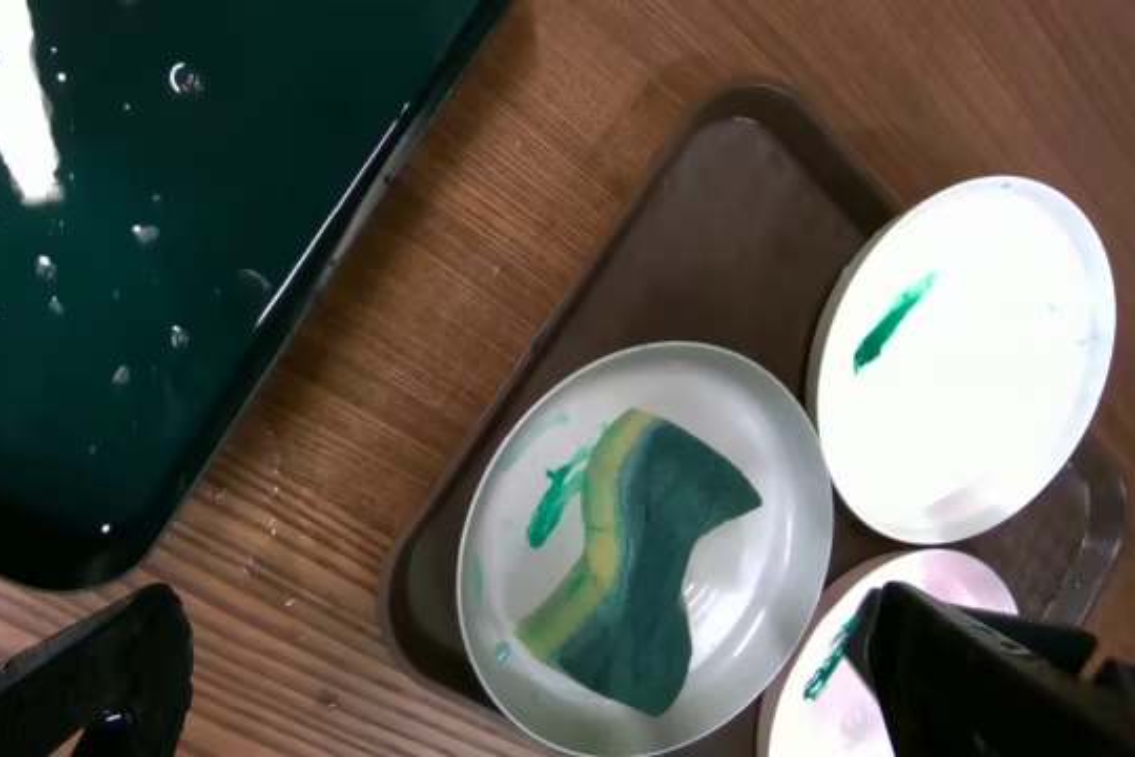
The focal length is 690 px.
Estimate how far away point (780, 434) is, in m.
0.322
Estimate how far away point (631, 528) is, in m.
0.299
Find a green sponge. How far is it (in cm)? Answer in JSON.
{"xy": [667, 490], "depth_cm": 30.4}
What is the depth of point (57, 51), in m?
0.215
